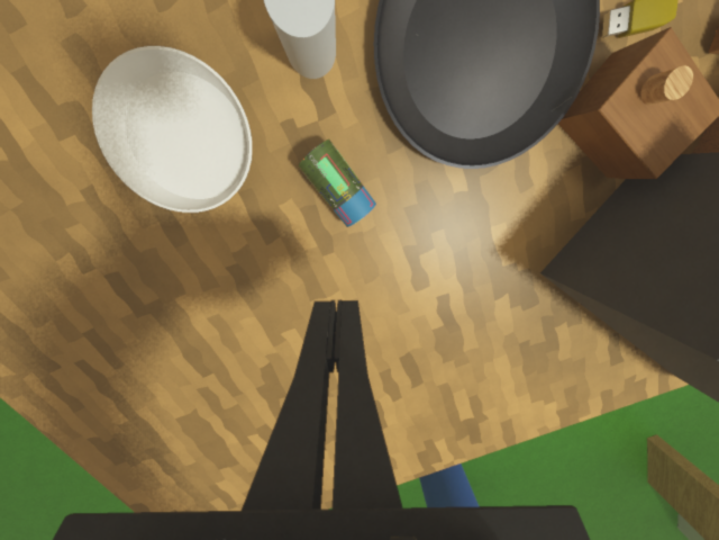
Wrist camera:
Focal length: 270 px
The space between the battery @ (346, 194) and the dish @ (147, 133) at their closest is 3cm.
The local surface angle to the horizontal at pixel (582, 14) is 26°.
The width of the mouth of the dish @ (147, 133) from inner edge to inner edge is 8cm.
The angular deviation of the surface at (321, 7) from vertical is 90°.
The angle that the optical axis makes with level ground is 70°.
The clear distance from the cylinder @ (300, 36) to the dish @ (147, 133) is 4cm.
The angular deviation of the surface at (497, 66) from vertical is 90°.
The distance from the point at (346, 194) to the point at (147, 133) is 13cm.
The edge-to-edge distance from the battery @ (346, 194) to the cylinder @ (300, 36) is 4cm.
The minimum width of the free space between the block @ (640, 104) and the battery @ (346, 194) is 14cm.
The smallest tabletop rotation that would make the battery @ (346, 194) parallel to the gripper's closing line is 53°.
